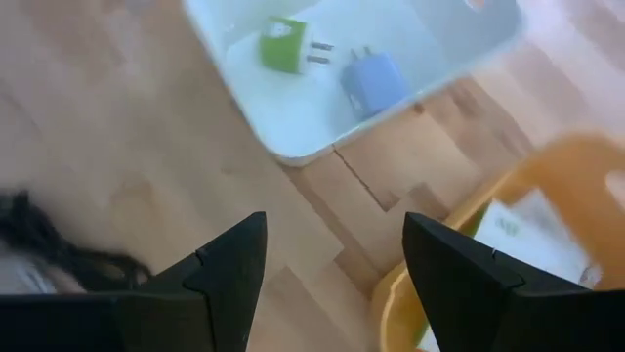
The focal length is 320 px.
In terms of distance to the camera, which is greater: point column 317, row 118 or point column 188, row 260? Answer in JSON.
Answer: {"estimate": "point column 317, row 118"}
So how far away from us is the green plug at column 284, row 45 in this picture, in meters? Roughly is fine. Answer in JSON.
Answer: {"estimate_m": 0.24}
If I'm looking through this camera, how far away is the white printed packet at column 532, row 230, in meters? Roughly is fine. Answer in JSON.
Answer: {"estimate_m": 0.25}
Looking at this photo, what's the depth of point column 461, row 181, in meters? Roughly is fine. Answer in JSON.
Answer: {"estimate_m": 0.27}
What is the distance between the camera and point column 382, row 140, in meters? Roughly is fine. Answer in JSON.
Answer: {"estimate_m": 0.27}
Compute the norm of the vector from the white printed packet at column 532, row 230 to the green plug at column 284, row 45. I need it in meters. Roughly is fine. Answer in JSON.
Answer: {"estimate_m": 0.24}
